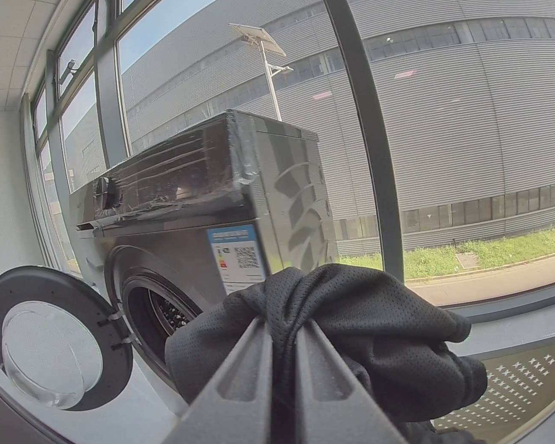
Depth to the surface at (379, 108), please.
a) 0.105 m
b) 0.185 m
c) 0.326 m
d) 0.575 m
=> d) 0.575 m
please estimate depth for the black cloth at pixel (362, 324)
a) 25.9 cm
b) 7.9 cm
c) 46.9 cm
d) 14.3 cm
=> b) 7.9 cm
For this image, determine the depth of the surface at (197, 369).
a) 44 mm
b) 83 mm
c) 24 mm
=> b) 83 mm
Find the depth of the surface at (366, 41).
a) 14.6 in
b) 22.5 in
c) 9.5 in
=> b) 22.5 in
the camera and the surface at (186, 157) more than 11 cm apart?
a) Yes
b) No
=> a) Yes
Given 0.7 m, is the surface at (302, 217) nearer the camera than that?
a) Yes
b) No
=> a) Yes
